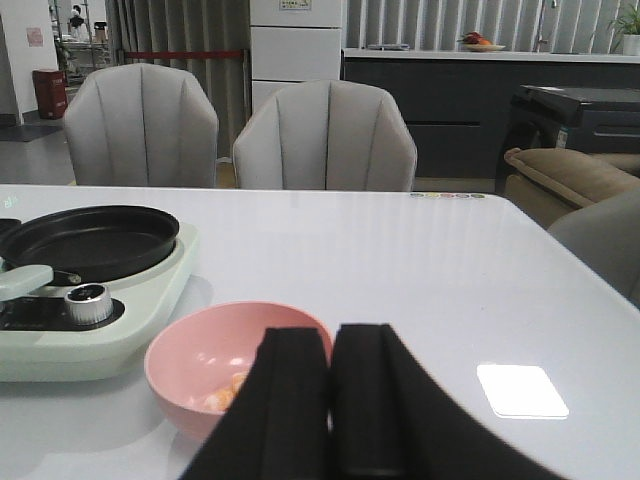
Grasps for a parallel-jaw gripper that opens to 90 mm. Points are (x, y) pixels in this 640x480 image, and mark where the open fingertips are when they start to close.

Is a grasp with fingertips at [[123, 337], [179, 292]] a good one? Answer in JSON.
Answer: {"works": false, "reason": "misses"}

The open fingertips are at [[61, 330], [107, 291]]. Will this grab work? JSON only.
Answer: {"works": true}

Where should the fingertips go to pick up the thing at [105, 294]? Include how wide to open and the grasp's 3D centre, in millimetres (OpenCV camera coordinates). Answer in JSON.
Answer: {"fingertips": [[50, 317], [126, 303]], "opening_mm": 53, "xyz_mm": [-175, 63, 382]}

